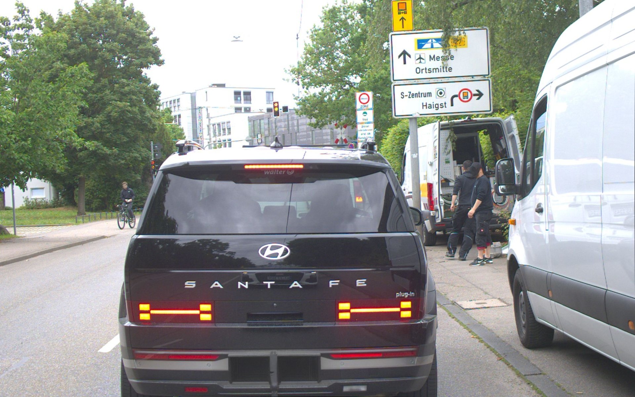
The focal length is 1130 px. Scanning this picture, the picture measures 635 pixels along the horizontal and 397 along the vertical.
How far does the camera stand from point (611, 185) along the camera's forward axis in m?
6.80

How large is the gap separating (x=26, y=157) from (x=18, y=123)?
1.55 metres

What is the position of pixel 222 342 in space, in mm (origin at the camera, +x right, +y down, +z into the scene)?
(-492, 777, 6004)

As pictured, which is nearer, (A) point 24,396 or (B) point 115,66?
(A) point 24,396

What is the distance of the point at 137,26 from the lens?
58792 millimetres

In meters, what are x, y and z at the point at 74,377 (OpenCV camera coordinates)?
(-1.87, 1.41, 8.79)

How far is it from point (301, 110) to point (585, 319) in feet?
200

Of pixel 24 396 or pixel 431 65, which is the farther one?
pixel 431 65

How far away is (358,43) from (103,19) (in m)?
14.9

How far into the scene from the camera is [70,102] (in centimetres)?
3561

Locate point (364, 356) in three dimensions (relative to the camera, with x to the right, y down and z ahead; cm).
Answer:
(26, 86, 602)

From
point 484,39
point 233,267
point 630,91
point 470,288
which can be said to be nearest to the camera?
point 233,267

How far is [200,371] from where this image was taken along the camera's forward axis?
6.01m

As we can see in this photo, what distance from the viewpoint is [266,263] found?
19.4ft

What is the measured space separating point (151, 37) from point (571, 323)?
5298 centimetres

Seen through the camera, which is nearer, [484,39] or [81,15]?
[484,39]

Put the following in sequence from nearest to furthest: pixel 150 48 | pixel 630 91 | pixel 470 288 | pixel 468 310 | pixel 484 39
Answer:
pixel 630 91
pixel 468 310
pixel 470 288
pixel 484 39
pixel 150 48

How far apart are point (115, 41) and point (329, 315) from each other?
55087 millimetres

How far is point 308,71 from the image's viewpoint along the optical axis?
2471 inches

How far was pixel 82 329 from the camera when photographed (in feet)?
39.0

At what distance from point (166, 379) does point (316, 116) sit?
59.3 metres

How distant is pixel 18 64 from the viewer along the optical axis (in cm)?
3462

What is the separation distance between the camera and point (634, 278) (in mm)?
6291
